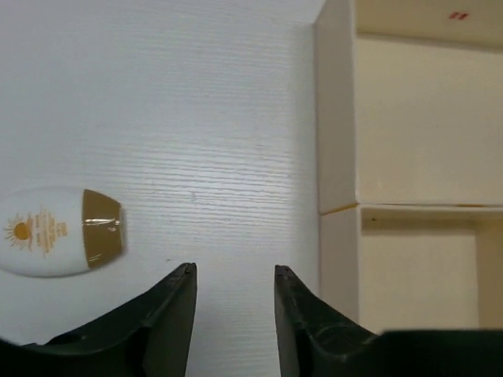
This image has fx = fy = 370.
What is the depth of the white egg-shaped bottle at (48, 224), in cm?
25.8
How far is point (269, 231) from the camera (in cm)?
29.6
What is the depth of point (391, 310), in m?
0.306
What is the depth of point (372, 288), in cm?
30.4
